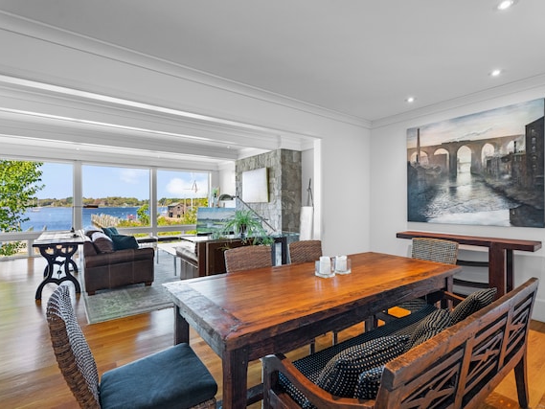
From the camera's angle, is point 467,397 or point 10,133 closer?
point 467,397

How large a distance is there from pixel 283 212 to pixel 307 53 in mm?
3392

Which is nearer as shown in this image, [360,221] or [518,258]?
[518,258]

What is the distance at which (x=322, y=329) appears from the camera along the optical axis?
4.92ft

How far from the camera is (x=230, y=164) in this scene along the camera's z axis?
324 inches

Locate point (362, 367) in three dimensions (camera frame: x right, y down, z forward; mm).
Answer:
(333, 604, 1044)

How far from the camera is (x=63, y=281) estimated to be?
4.19 metres

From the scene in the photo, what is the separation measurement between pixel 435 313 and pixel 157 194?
25.3 feet

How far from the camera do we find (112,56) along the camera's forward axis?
2.39 m

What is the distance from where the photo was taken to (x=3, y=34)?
1.97 m

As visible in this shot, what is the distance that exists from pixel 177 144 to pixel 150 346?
4614 mm

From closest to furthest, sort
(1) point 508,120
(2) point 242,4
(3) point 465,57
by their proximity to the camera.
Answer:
(2) point 242,4 < (3) point 465,57 < (1) point 508,120

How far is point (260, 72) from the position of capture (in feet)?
9.48

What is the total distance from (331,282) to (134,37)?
2459 mm

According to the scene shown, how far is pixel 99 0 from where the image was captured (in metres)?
1.82

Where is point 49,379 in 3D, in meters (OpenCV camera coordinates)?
(-1.69, 1.33, 2.07)

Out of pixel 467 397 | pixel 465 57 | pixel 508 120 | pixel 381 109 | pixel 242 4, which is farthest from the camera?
pixel 381 109

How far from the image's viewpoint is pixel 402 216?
14.3 ft

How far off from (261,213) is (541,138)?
455 centimetres

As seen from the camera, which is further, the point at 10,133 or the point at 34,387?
the point at 10,133

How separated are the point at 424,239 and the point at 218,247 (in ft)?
8.23

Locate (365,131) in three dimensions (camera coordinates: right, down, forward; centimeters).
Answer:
(156, -123, 474)

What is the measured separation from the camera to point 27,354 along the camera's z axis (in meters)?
2.39
